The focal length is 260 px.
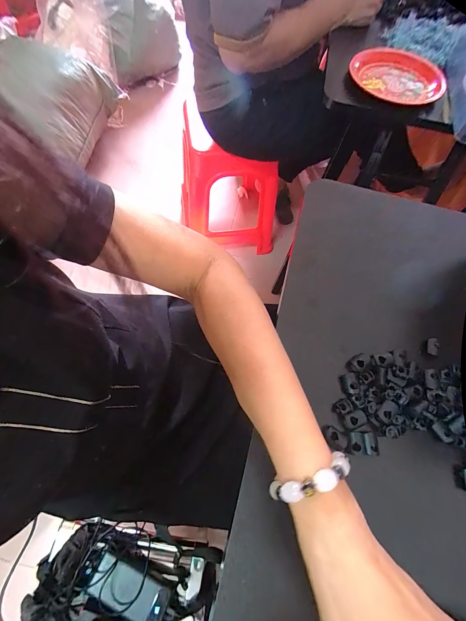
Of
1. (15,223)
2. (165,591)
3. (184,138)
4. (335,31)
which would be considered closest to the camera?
(15,223)

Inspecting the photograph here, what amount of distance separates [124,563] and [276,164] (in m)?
1.00

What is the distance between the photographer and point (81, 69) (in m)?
1.01

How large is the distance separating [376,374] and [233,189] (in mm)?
1176

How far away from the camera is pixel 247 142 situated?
688 millimetres

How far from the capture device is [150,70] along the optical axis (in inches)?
55.11

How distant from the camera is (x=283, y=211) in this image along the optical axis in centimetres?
114.9

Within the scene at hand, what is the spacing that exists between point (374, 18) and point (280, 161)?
31.3 centimetres

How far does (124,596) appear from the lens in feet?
1.56

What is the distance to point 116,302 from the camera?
41.6cm

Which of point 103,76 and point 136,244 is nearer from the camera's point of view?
point 136,244

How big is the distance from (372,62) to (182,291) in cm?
57.6

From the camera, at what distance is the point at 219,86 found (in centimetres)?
56.9

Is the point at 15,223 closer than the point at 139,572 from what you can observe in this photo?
Yes

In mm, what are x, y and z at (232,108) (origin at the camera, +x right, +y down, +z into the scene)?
(-2, -479, 613)

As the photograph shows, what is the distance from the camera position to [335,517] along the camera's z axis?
0.459ft

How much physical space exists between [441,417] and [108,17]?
6.425 ft

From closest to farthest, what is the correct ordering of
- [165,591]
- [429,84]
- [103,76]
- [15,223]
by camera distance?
[15,223] < [429,84] < [165,591] < [103,76]

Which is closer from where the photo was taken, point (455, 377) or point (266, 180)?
point (455, 377)

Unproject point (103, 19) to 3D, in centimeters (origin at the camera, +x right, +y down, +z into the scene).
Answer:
(-62.6, -140.1, 124.3)

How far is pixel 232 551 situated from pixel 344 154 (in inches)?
29.14

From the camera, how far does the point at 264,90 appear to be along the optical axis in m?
0.56

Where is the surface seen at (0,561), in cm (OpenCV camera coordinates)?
(-63.1, 68.0, 70.2)
